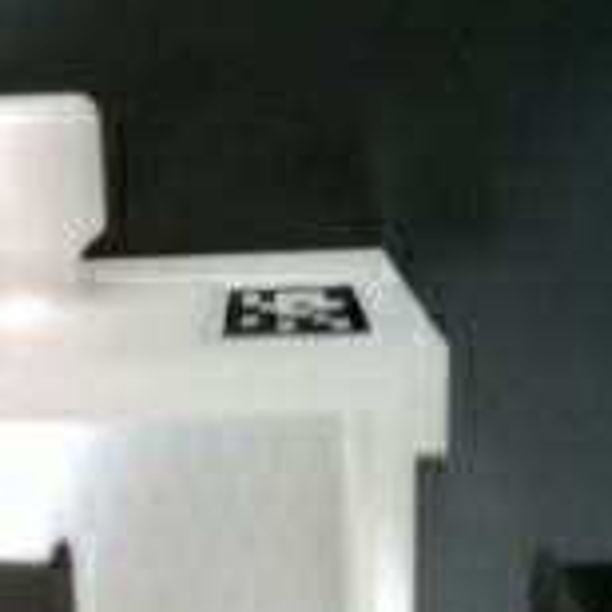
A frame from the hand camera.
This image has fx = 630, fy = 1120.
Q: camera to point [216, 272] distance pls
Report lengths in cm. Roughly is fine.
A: 11 centimeters
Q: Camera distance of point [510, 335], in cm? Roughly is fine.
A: 12 centimeters
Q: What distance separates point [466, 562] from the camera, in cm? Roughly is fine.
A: 13 centimeters
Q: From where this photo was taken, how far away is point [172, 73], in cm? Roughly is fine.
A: 11 centimeters
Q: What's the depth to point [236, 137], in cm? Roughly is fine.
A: 11 centimeters
